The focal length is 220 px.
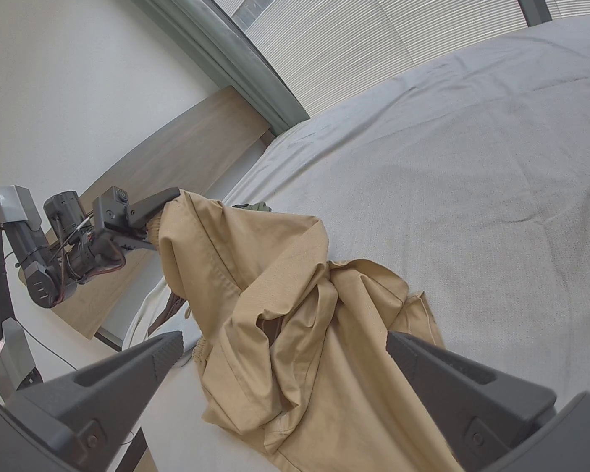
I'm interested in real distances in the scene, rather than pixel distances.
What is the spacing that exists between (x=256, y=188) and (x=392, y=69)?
934mm

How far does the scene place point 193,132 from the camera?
38.95 inches

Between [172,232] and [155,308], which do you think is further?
[155,308]

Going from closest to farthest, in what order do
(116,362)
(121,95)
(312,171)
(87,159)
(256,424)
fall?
(116,362) → (256,424) → (312,171) → (87,159) → (121,95)

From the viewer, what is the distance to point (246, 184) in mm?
945

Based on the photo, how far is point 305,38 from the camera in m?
0.909

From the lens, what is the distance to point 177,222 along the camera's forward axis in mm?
211

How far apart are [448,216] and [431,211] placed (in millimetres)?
26

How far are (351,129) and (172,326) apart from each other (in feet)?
2.289

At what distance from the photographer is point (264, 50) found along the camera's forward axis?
3.387 feet

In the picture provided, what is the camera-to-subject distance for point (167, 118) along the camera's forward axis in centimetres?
96.1

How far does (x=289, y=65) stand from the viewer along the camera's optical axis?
3.475 feet

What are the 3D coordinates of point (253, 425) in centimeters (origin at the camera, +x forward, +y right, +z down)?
(15.7, -3.4, 17.0)

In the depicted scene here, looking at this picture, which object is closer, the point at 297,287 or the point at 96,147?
the point at 297,287

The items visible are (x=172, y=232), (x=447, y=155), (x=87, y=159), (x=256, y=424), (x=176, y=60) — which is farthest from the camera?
(x=176, y=60)

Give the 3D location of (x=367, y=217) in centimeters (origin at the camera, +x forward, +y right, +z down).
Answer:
(32.4, 11.1, -2.8)

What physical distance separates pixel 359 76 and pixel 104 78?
4.431 feet

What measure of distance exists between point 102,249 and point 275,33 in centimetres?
137.1

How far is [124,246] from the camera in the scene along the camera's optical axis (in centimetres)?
22.4

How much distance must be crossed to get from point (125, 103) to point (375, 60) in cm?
129.6

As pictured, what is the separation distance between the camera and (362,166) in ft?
1.409

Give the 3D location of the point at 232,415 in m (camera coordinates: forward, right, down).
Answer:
(0.164, -0.055, 0.168)

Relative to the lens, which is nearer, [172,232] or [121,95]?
[172,232]
